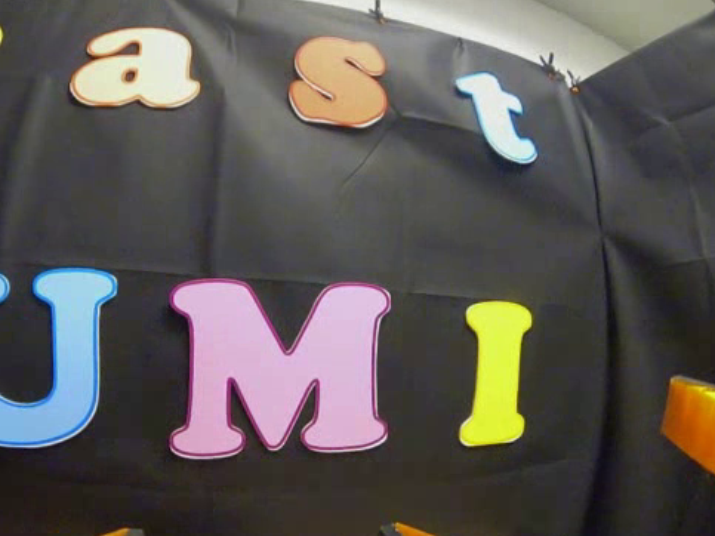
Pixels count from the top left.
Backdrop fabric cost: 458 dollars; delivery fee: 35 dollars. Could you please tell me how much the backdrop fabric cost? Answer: The backdrop fabric cost 458 dollars.
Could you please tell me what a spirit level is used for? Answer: A spirit level is used to check whether a surface is perfectly horizontal or vertical.
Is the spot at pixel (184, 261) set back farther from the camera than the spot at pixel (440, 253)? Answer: No.
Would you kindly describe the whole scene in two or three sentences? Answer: Two rows of colorful cut-out letters are mounted on a wrinkled black cloth, with lowercase letters in the upper row and capital letters in the lower one. The cloth is fastened along its top edge, and a pale surface shows above it. Orange parts poke into view at the right side and along the bottom.
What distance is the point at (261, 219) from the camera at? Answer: 804 mm.
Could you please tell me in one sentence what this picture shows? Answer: The picture shows colorful cut-out letters attached to a black fabric backdrop, with orange pieces visible at the edges of the view.
